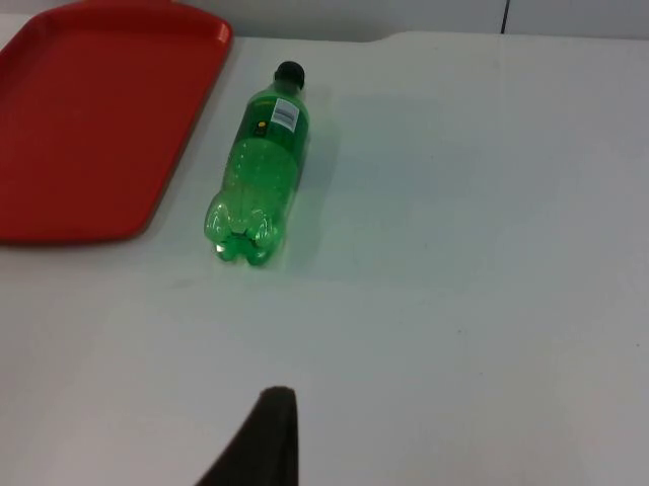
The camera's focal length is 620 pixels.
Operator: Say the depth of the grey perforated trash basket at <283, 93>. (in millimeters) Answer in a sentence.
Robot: I don't see a grey perforated trash basket.
Operator: Which one is less deep in the scene, the tray at <92, 122> or the point at <565, 362>? Answer in a sentence.
Robot: The tray at <92, 122> and the point at <565, 362> differ in depth, and the closer of them is the point at <565, 362>.
Operator: How far from the camera would you say the point at <577, 138> is? (in millimeters) Answer in a sentence.
Robot: The depth of the point at <577, 138> is 597 millimeters.
Operator: Estimate the camera's range to the point at <327, 309>. (in millimeters) Answer in a sentence.
Robot: The point at <327, 309> sits 478 millimeters from the camera.
